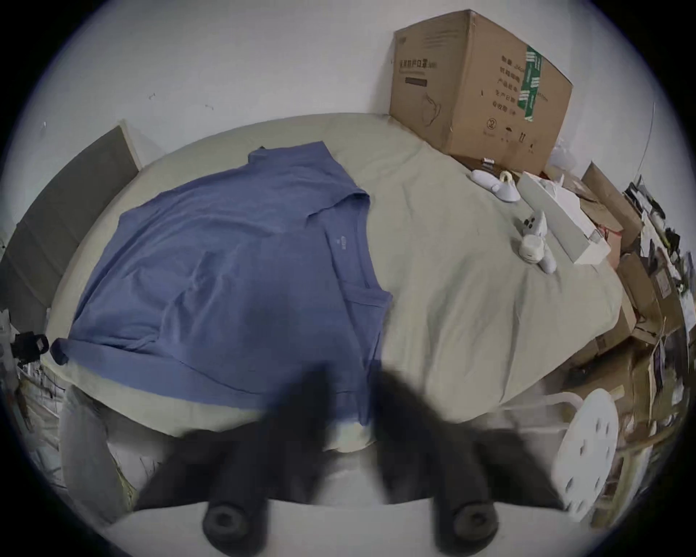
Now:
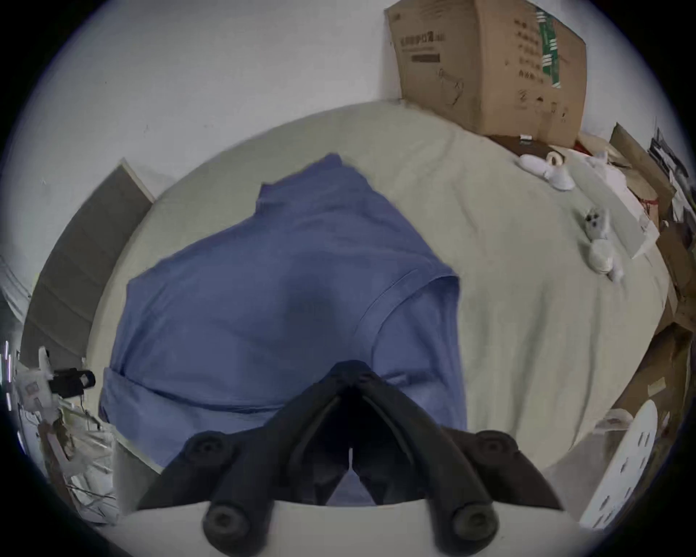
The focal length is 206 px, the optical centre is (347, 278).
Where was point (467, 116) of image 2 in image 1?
[437, 136]
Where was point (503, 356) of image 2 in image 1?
[420, 299]
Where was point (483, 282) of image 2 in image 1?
[409, 247]
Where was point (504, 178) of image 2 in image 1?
[452, 185]
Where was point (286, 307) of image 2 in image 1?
[250, 245]
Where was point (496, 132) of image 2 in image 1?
[460, 153]
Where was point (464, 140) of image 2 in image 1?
[428, 154]
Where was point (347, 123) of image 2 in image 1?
[332, 127]
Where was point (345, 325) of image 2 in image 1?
[292, 259]
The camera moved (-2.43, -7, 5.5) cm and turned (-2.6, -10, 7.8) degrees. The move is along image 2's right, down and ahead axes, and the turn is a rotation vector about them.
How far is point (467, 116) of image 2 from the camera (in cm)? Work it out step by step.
Same point in image 1: (437, 136)
Lens distortion: too large to triangulate
Depth: about 38.2 cm
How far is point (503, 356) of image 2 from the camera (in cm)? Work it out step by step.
Same point in image 1: (420, 299)
Lens distortion: too large to triangulate
Depth: about 14.3 cm
